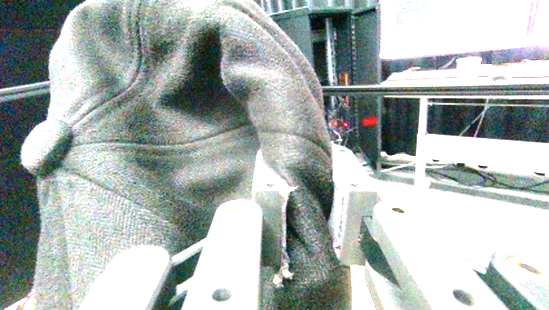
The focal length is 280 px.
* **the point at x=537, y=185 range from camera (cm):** 167
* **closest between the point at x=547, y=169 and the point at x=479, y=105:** point at x=547, y=169
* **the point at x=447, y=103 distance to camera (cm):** 174
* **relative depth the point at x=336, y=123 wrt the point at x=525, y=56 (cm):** 95
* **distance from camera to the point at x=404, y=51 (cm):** 155
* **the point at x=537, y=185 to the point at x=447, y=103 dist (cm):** 71
